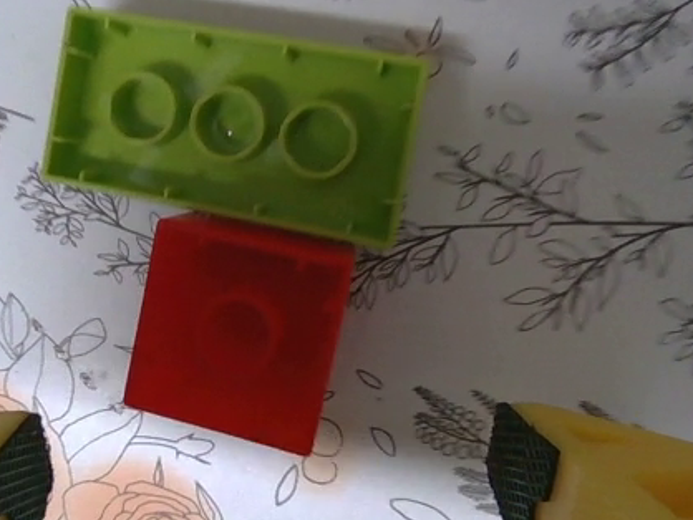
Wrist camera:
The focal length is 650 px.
> In the gripper's own coordinates, how far up or down is the red brick at <241, 333> from its approach axis?
0.7 centimeters up
> In the gripper's own coordinates, how far up or down is the lime brick at <232, 143> from its approach axis?
3.0 centimeters up
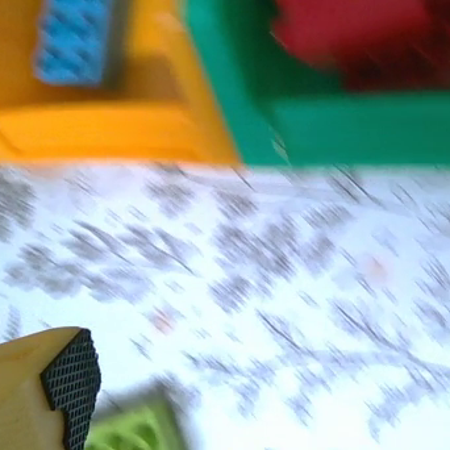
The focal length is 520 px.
> In the gripper's own coordinates, how far up or down is the green bin at <446, 133> from its approach axis?
1.3 centimeters up
